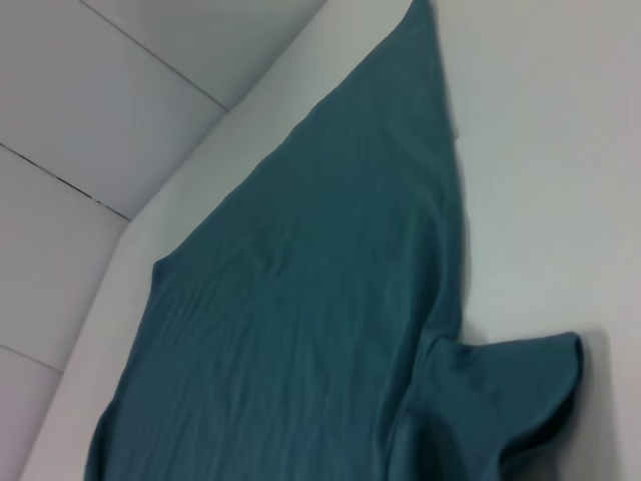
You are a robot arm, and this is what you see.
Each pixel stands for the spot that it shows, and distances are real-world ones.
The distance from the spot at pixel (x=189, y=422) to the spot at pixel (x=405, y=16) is 44 cm.
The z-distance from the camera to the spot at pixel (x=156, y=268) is 85 cm.
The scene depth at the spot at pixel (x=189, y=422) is 52 cm.
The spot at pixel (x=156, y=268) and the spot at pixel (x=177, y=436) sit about 36 cm from each other.
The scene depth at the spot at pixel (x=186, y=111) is 107 cm.
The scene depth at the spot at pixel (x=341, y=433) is 35 cm.
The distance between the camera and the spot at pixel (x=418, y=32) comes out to 57 cm.
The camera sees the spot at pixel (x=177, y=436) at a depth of 53 cm.
